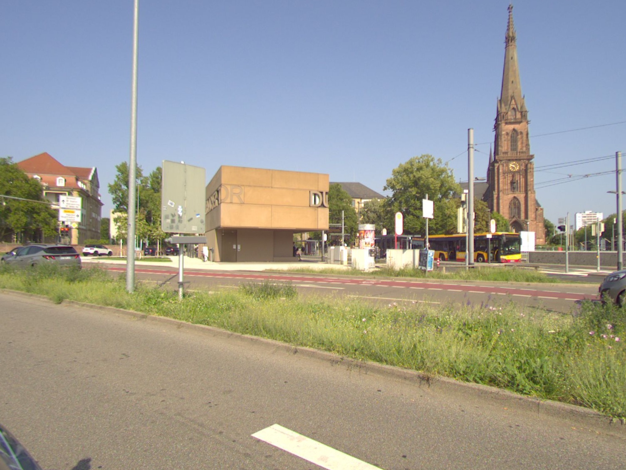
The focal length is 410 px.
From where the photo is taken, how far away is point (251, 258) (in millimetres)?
36909

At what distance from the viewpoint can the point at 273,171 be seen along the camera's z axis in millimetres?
34117

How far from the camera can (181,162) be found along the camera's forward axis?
10.0m

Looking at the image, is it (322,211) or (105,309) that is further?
(322,211)

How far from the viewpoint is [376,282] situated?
16.8m

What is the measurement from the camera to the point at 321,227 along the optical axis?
3553cm

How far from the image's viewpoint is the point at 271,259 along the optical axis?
123 ft

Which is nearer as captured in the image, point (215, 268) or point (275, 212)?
point (215, 268)

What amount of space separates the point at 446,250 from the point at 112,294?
127ft

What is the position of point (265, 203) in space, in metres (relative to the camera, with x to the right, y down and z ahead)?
(-3.83, -2.50, 33.93)

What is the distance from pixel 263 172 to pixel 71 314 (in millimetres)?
25680

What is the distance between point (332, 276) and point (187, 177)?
11.4 m

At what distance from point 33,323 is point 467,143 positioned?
18581 millimetres

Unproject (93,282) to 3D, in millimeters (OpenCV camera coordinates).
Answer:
(-6645, 1382, 12933)

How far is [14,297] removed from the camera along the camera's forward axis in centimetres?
1247

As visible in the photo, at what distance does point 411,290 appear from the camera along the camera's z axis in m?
14.1

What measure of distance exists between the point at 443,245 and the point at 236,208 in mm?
24959

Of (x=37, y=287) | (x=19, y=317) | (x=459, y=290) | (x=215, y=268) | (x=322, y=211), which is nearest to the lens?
(x=19, y=317)

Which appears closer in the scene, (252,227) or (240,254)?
(252,227)

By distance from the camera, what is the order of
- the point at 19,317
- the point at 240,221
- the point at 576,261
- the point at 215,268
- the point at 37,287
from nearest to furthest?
the point at 19,317 < the point at 37,287 < the point at 215,268 < the point at 240,221 < the point at 576,261

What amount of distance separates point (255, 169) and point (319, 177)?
18.1 feet

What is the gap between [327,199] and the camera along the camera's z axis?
118ft

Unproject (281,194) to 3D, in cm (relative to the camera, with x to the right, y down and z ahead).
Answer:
(-260, -325, 3434)
